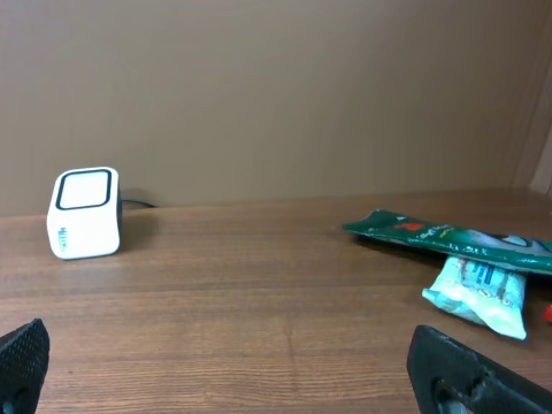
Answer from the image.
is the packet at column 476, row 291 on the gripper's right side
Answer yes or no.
yes

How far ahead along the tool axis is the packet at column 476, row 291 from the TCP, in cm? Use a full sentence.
Projected onto the approach axis, the distance from the fingertips to the packet at column 476, row 291 comes to 22.1 cm.

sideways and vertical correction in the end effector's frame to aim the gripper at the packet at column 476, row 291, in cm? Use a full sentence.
The sideways and vertical offset from the gripper's axis to the packet at column 476, row 291 is 23.8 cm to the right and 15.2 cm down.

